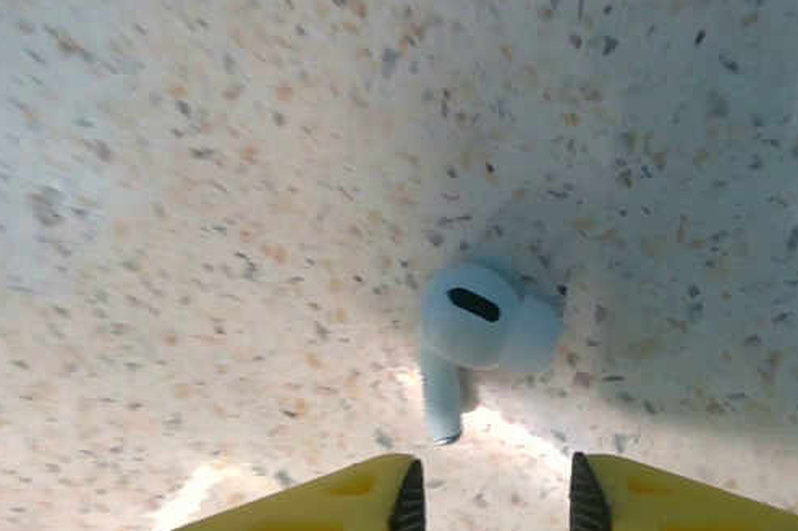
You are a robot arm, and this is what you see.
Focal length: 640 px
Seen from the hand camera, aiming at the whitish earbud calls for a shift up.
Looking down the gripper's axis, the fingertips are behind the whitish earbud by 1 cm.
